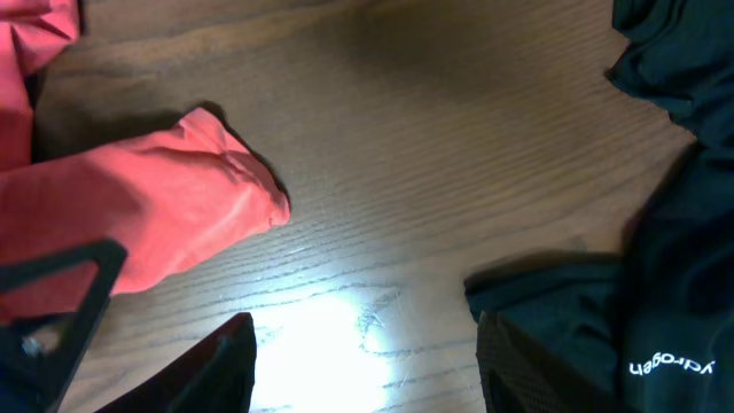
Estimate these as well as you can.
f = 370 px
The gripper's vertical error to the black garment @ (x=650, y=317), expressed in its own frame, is 3.7in down.
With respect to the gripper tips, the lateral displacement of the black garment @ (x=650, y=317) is 7.3in right.
